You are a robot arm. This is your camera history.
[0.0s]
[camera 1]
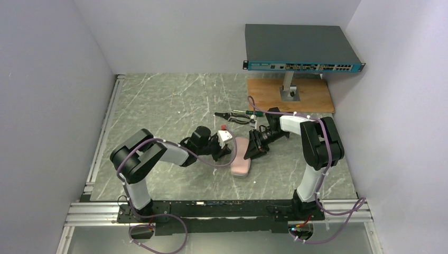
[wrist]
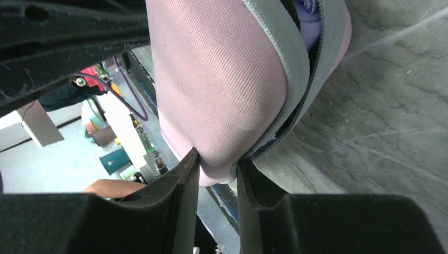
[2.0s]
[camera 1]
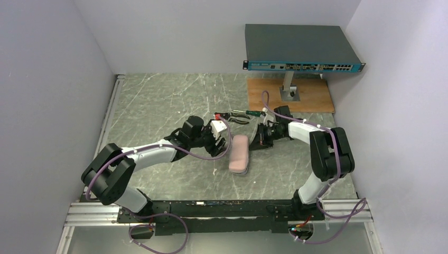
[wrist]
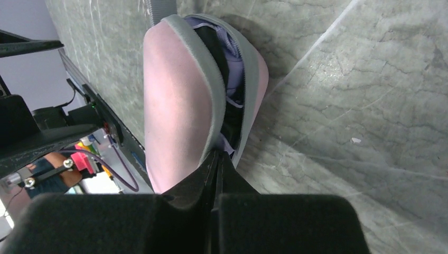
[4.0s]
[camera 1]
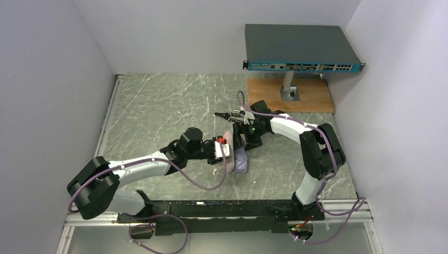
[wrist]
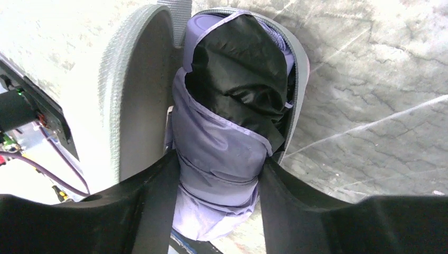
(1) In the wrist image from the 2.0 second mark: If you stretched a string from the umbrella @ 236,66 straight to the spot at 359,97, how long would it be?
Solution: About 6.2 cm
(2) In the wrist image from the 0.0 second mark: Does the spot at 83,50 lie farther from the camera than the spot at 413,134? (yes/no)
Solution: Yes
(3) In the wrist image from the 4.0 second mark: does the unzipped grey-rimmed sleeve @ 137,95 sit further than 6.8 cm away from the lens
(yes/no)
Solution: Yes
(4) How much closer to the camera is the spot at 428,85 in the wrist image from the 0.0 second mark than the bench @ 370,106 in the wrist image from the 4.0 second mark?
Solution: 4.4 cm
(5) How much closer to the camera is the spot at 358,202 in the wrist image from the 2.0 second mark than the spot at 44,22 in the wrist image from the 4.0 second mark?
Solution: 13.4 cm
